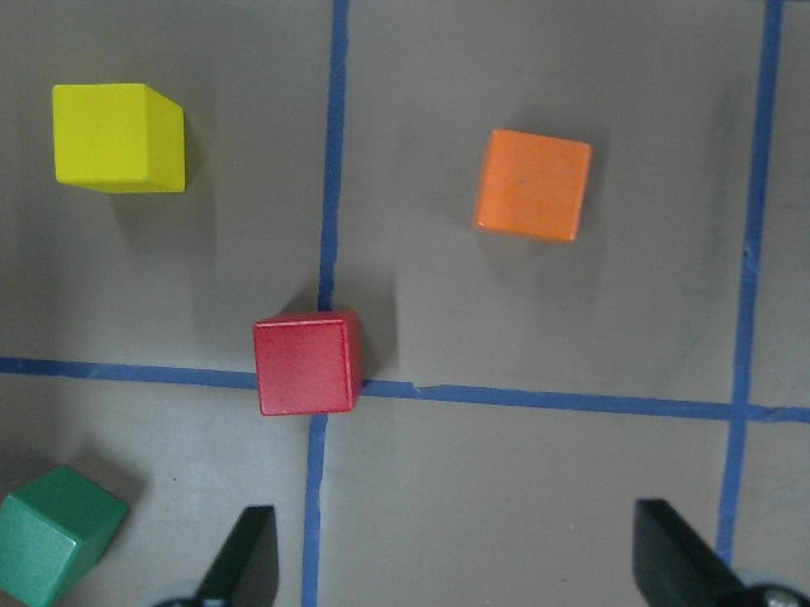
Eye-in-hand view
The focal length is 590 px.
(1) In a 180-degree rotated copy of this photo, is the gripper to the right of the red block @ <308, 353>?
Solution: No
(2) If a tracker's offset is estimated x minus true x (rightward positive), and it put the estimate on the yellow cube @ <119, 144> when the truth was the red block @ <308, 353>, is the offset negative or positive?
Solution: Negative
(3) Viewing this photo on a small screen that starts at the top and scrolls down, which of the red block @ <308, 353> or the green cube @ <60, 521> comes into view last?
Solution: The green cube
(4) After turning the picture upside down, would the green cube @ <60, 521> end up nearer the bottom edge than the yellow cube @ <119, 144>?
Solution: No
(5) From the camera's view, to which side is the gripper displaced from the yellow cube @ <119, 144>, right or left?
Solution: Right
